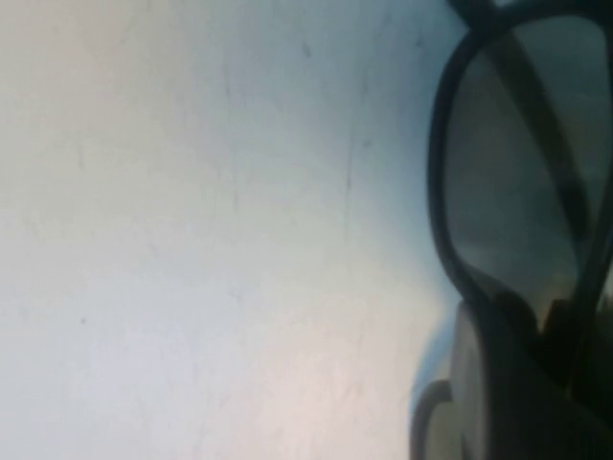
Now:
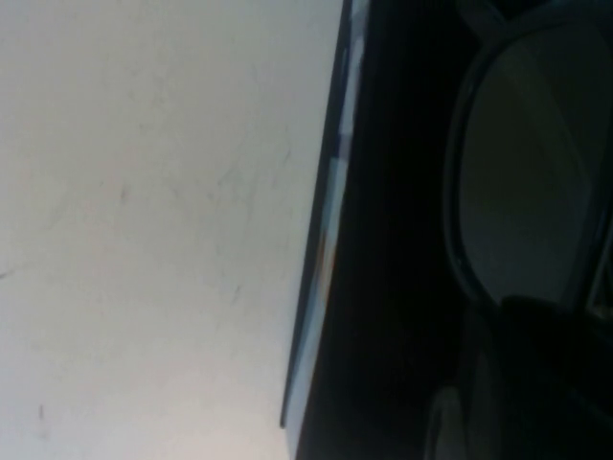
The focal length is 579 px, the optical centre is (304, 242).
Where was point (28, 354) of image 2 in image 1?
out of view
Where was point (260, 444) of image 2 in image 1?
out of view
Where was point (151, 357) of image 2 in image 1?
out of view
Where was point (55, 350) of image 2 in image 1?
out of view
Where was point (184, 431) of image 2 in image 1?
out of view
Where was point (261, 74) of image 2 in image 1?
out of view
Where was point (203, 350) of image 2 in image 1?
out of view
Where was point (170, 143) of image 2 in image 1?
out of view
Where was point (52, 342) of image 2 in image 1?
out of view
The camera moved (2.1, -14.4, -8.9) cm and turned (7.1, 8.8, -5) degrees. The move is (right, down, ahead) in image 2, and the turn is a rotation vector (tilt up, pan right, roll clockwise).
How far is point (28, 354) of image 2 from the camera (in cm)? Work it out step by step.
In image 1: out of view, so can't triangulate
Estimated depth ~ 20.5 cm
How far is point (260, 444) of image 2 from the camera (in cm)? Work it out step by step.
In image 1: out of view, so can't triangulate
Estimated depth ~ 21.4 cm
